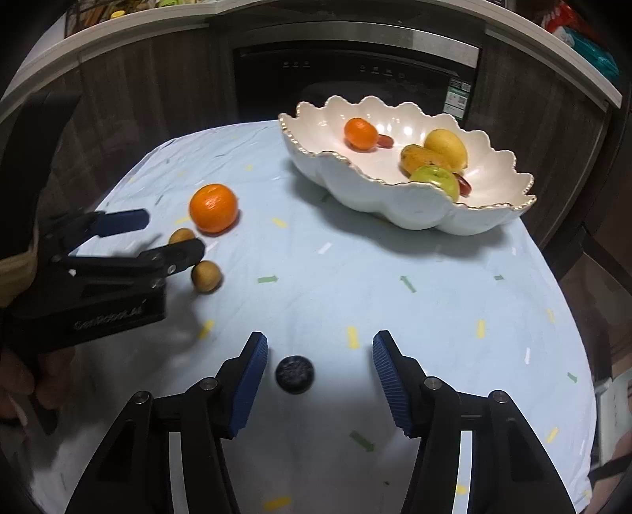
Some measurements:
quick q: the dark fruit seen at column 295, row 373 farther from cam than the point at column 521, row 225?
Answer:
no
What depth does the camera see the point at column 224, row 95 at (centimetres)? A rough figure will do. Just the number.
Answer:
52
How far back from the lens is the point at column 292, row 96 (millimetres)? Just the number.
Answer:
481
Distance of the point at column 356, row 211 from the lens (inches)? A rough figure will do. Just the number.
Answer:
9
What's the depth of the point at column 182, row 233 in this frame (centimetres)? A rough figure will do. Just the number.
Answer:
17
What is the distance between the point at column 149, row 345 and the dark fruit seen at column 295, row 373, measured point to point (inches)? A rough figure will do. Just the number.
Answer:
4
